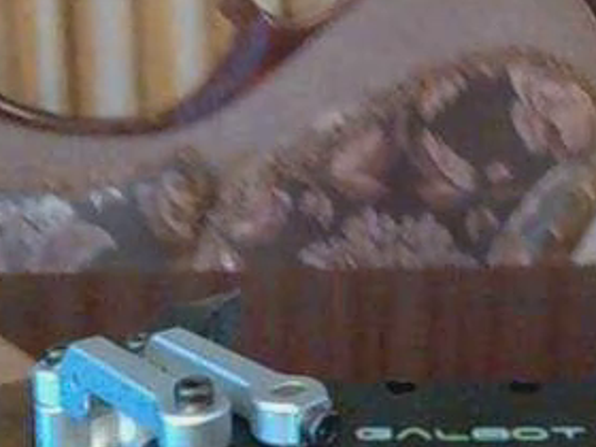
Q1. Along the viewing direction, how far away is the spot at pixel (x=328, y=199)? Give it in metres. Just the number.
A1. 1.463

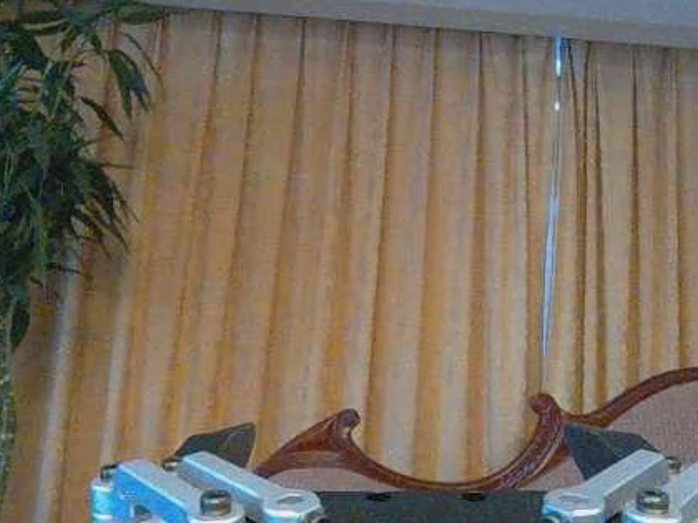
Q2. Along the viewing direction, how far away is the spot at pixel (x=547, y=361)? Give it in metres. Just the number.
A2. 2.323

